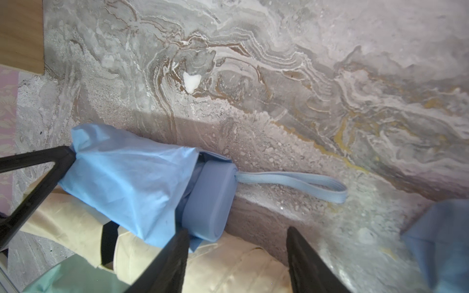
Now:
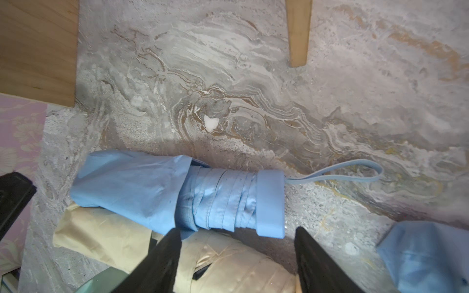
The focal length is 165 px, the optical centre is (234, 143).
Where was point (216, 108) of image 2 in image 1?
[197, 62]
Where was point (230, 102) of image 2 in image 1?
[214, 52]
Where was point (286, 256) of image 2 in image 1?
[281, 243]
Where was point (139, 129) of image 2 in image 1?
[111, 95]
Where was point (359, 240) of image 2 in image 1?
[378, 225]
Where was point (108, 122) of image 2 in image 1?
[79, 89]
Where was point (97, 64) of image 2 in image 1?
[64, 21]
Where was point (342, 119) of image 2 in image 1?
[362, 62]
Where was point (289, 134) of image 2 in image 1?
[289, 89]
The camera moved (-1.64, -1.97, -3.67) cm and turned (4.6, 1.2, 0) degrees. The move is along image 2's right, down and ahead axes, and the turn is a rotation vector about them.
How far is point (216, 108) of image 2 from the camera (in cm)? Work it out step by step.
In image 1: (197, 62)
Lens distortion: small, but non-square pixels can throw off triangulation
Depth by eye ≈ 19.6 cm
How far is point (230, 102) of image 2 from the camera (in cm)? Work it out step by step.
In image 1: (214, 52)
Lens distortion: small, but non-square pixels can throw off triangulation
Depth by eye ≈ 19.0 cm
